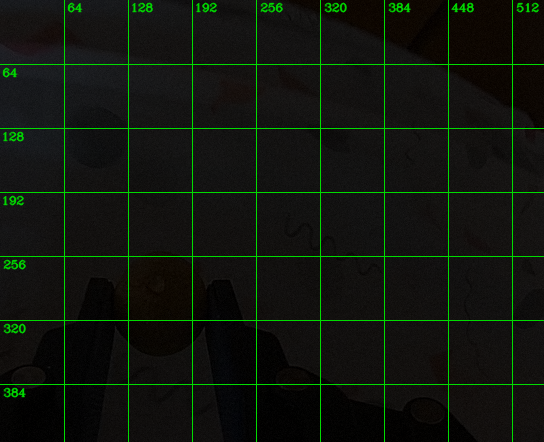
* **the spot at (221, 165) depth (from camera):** 9.3 inches
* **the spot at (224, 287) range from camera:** 4.6 inches
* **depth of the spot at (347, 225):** 10.4 inches
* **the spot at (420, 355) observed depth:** 9.8 inches
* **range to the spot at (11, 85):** 6.9 inches
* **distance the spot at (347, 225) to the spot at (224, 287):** 6.3 inches
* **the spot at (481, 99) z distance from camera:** 16.5 inches
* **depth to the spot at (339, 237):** 10.2 inches
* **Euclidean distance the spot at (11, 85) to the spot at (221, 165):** 4.5 inches
